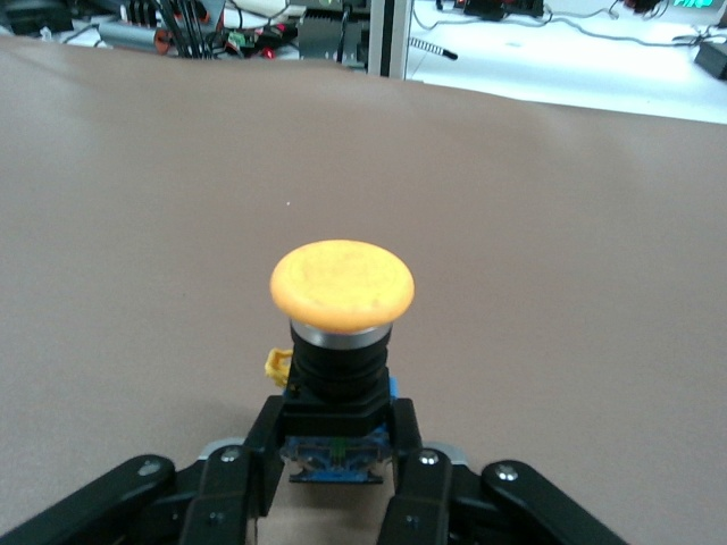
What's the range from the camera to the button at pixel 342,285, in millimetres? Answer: Roughly 113 millimeters
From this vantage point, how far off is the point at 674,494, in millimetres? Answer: Roughly 169 millimeters
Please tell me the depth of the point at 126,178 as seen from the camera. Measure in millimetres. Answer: Roughly 327 millimeters
